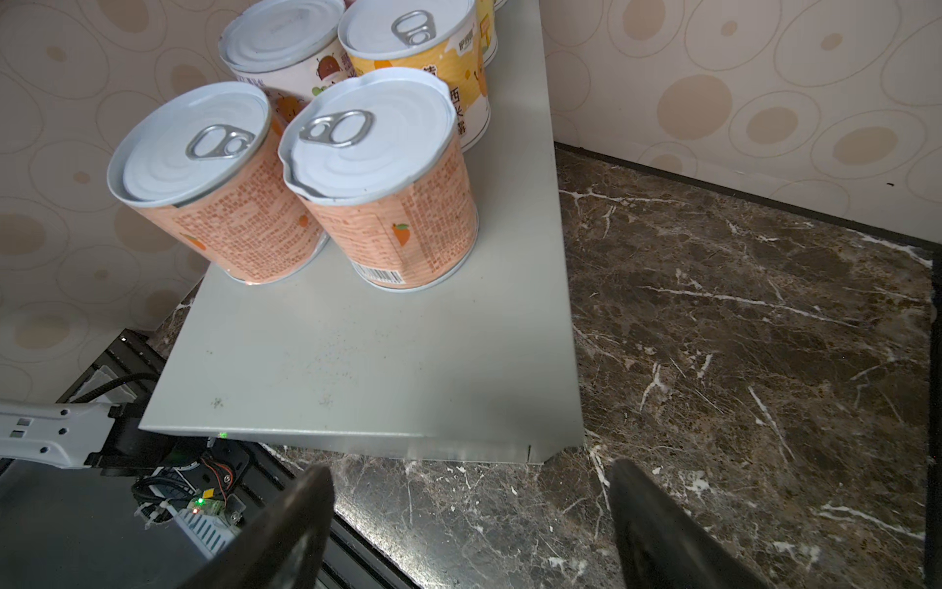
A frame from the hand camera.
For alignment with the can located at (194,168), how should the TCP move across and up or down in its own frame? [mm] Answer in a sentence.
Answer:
To center the can located at (194,168) on the tool axis, the gripper moves 118 millimeters left and 68 millimeters up.
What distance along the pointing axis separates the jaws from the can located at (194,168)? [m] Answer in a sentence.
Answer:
The approach-axis offset between the TCP and the can located at (194,168) is 0.090 meters.
